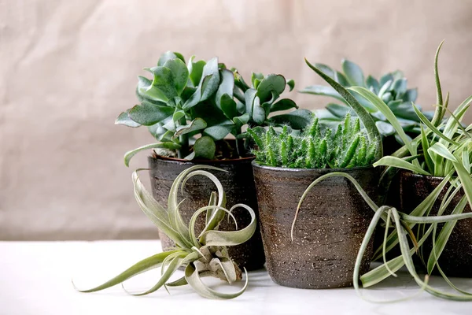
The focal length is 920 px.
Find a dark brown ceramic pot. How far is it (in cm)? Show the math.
Location: (314, 225)
Opposite edges: (300, 168), (328, 287)
Apparent size = sqrt((328 - 300)^2 + (287 - 168)^2) = 122 px
Real size: about 12.0 cm
Distance = focal length * real size / apparent size = 920 * 12.0 / 122 = 90.5 cm
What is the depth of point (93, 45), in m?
1.219
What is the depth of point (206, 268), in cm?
95.0
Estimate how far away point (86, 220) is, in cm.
126.5
